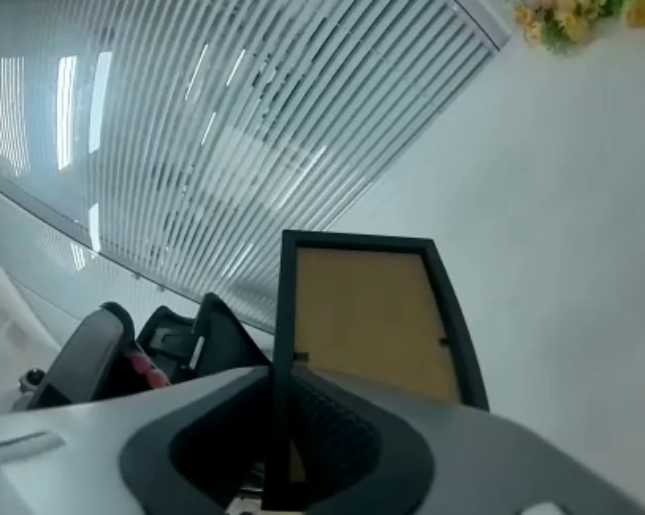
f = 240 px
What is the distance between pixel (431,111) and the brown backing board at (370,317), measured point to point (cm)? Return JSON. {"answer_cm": 44.1}
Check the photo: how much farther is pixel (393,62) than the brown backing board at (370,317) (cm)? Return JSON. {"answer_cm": 21.0}
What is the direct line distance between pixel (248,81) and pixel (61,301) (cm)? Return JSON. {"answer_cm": 197.0}
